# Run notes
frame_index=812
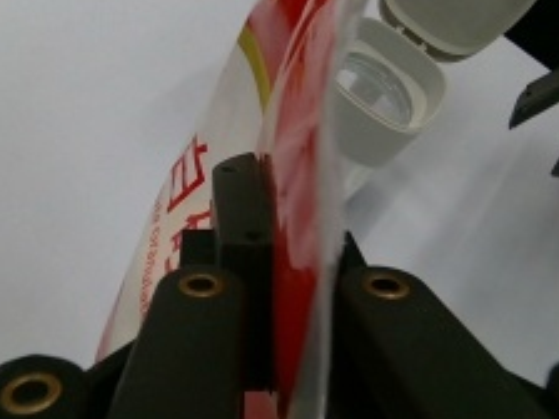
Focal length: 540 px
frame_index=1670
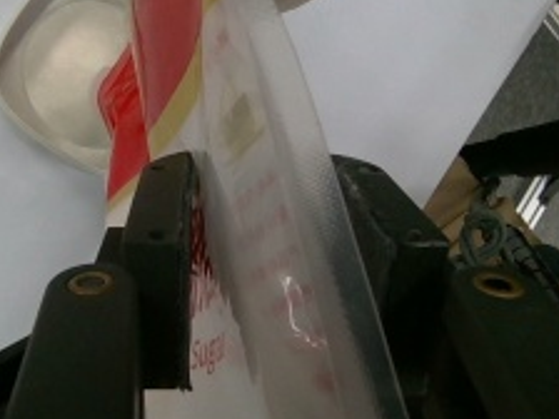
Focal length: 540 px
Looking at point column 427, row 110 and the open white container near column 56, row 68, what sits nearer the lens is the open white container near column 56, row 68.
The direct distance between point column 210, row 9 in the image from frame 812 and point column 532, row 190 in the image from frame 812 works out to 306 millimeters.
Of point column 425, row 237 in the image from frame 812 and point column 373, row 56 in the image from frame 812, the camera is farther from point column 425, row 237 in the image from frame 812.
